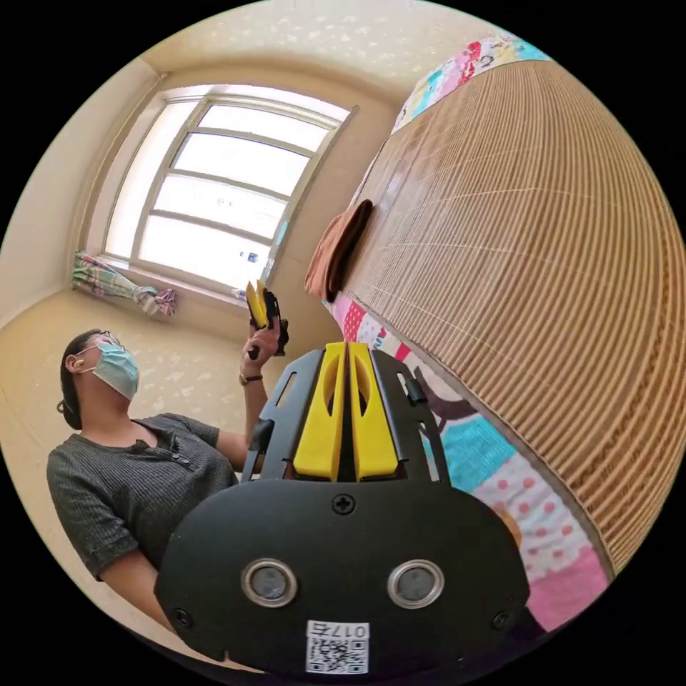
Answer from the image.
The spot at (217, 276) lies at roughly 141 centimetres from the camera.
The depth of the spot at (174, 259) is 124 centimetres.
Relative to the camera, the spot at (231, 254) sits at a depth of 136 centimetres.
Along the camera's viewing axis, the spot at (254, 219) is 129 centimetres out.
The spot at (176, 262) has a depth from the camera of 126 centimetres.
